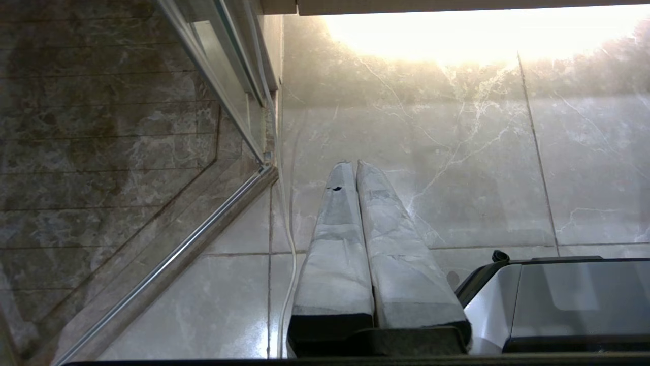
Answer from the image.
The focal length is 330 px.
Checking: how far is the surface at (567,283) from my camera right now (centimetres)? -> 38 centimeters
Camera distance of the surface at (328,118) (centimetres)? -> 68 centimeters
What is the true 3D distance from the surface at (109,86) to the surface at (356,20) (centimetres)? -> 54 centimeters
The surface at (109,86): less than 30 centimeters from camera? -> no
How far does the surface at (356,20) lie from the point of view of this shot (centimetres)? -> 72 centimeters
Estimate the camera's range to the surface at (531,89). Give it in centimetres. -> 68 centimeters
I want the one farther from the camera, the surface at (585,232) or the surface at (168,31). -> the surface at (168,31)
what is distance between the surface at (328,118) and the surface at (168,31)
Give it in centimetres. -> 39 centimeters
